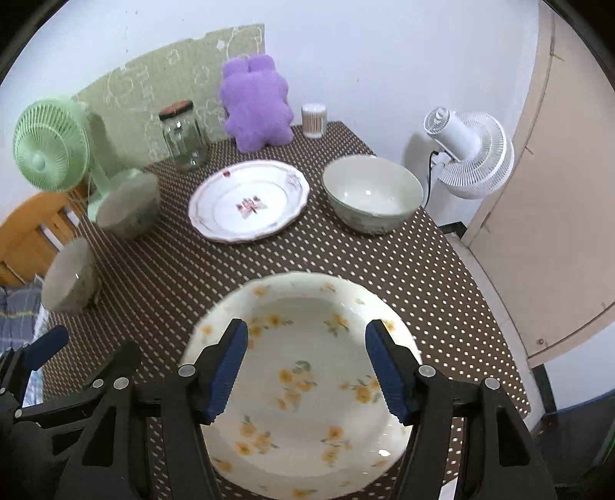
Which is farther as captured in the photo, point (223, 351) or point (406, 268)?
point (406, 268)

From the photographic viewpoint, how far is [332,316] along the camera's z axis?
208mm

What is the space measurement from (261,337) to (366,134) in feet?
2.060

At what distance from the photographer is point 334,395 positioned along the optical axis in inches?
7.25

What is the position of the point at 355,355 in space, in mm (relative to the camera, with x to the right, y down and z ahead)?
(45, 83, 197)

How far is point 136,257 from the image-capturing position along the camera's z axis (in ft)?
0.974

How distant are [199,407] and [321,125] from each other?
519 mm

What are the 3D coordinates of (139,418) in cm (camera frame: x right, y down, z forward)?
(-5.7, 5.3, 5.2)

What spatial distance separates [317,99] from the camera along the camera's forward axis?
1.588 feet

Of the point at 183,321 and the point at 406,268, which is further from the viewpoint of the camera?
the point at 406,268

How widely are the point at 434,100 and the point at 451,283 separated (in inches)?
24.93

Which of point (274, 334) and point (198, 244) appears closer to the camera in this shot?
point (274, 334)

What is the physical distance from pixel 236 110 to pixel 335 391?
479 millimetres

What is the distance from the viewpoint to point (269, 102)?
0.376 metres

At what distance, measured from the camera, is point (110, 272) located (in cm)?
28.3

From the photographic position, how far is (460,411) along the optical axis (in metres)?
0.059

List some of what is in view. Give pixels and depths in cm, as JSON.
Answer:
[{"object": "yellow-flowered plate", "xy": [308, 389], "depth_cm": 19.0}, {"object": "white fan", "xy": [468, 154], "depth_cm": 47.6}, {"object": "red motif", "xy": [250, 206], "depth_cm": 33.5}]

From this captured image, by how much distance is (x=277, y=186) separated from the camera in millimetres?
354
